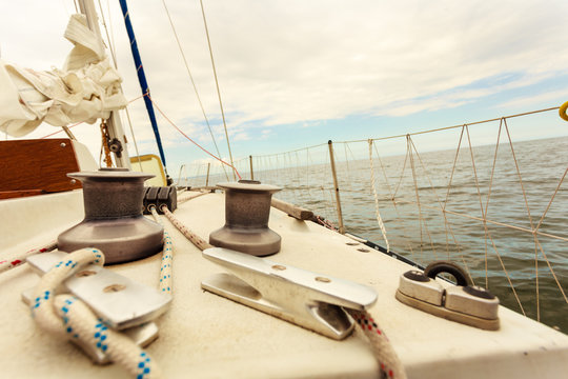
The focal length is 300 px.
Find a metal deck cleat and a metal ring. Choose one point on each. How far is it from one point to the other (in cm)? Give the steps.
Metal deck cleat: at (289, 292), depth ≈ 31.3 cm
Metal ring: at (448, 270), depth ≈ 35.5 cm
Difference in the image plane ≈ 18.7 cm
Depth difference = 35.5 − 31.3 = 4.2 cm
Straight-line distance = √(difference in the image plane² + depth difference²) = √(18.7² + 4.2²) = 19.2 cm
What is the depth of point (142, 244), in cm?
45.3
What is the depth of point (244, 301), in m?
0.34
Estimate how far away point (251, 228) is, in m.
0.51
